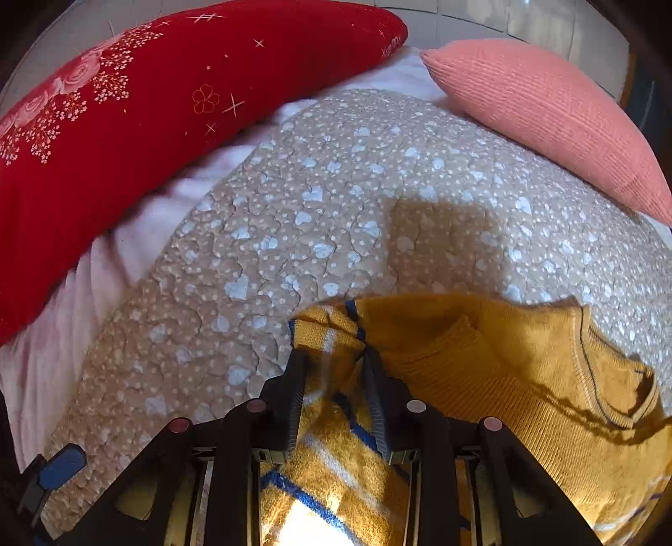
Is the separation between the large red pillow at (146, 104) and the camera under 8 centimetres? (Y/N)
N
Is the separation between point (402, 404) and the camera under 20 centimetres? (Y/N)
Y
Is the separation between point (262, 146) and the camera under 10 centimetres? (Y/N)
N
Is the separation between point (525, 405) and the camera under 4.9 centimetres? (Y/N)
N
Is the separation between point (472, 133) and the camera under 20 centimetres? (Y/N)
N
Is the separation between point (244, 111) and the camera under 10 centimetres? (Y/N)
N
